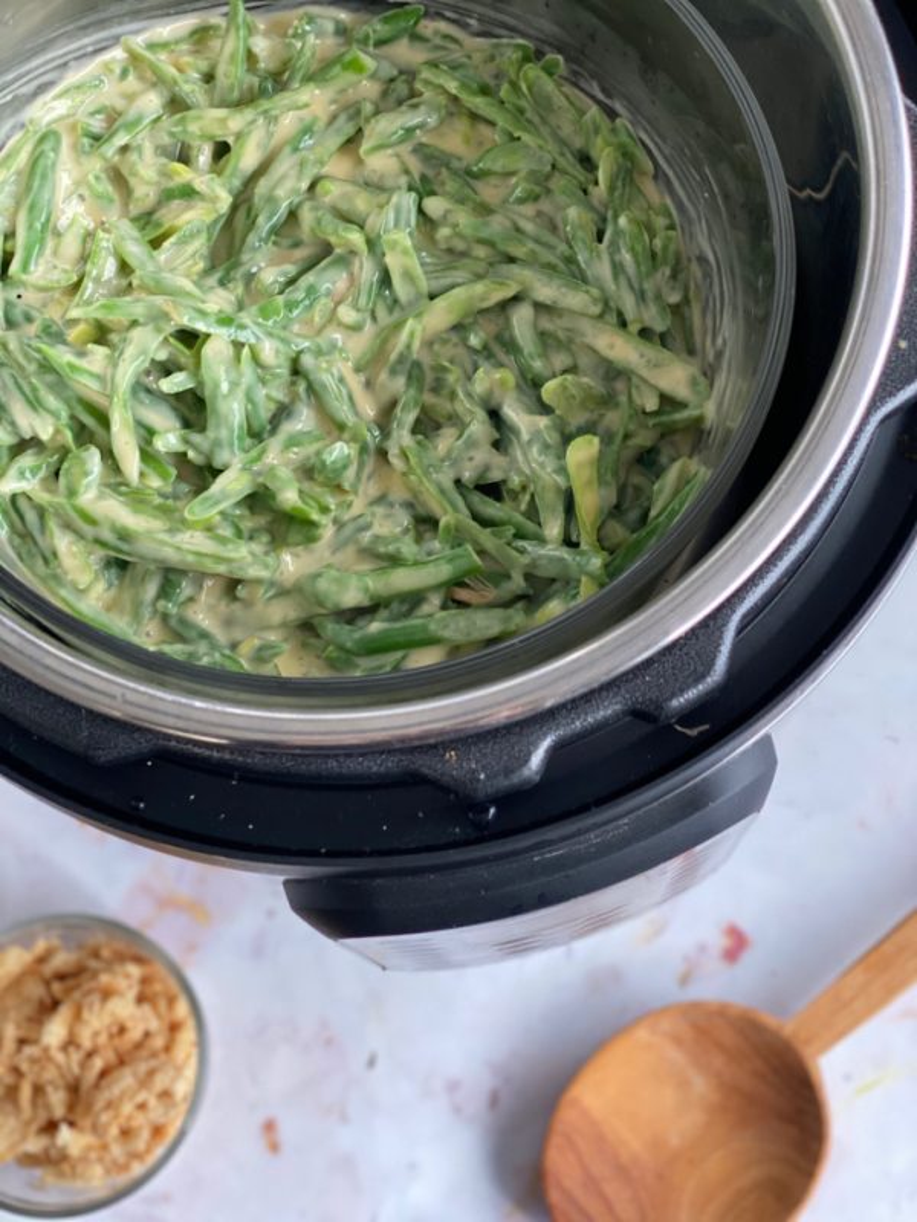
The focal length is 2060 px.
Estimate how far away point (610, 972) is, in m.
0.58
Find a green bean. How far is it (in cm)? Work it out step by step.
Location: (158, 539)
Opposite edges: (38, 500), (274, 570)
Apparent size = sqrt((274 - 38)^2 + (570 - 500)^2) = 246 px
Physical size: about 5.7 cm
Distance = focal length * physical size / apparent size = 2060 * 5.7 / 246 = 47.7 cm
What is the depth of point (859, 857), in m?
0.58
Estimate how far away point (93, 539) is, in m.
0.48
